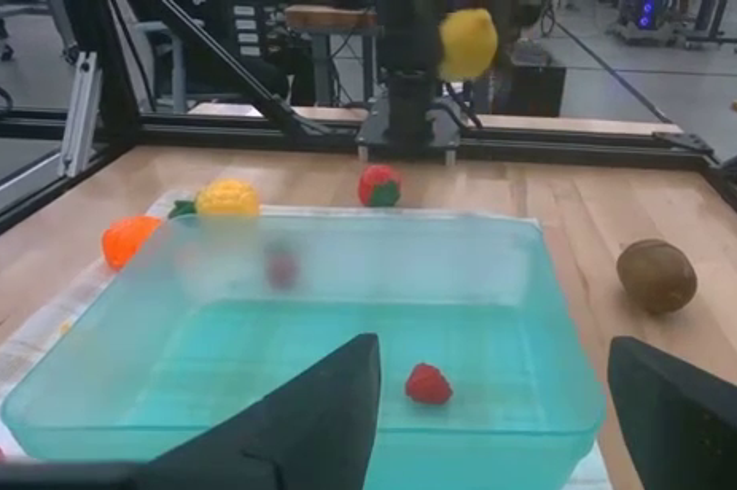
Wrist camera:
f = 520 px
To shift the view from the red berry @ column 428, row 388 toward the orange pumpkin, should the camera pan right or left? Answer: Left
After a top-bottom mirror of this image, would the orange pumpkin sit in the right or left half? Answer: Left
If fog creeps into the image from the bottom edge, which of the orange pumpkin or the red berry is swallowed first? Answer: The red berry
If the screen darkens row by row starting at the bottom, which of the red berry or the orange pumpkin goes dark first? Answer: The red berry
